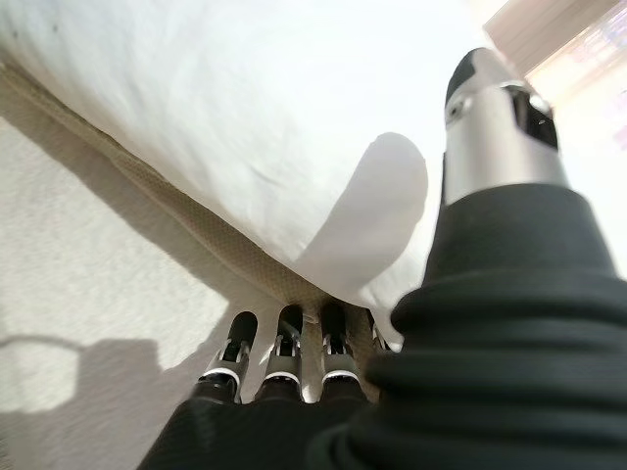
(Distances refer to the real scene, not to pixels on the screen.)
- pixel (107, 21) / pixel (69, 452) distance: 19 cm.
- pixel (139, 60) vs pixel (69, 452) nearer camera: Pixel (139, 60).
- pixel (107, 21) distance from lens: 11 cm.
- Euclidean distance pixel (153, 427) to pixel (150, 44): 17 cm.
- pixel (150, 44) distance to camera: 11 cm.
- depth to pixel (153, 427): 15 cm.
